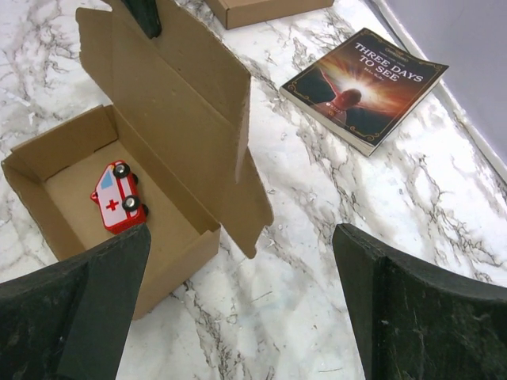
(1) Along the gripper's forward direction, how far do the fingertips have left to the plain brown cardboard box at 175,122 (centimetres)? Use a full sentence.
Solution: To be level with the plain brown cardboard box at 175,122, the gripper must still advance 11.6 cm.
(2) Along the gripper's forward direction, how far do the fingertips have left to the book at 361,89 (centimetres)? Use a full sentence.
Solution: To be level with the book at 361,89, the gripper must still advance 29.0 cm.
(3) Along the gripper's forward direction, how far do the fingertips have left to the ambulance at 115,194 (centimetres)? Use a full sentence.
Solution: To be level with the ambulance at 115,194, the gripper must still advance 10.6 cm.
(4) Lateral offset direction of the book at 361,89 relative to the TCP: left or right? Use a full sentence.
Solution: In this image, the book at 361,89 sits on the gripper's right.
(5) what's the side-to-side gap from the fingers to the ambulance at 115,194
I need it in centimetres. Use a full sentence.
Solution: Seen from the wrist camera, the ambulance at 115,194 is offset from the fingertips by 12.3 cm to the left.
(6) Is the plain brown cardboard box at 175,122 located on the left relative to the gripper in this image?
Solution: yes
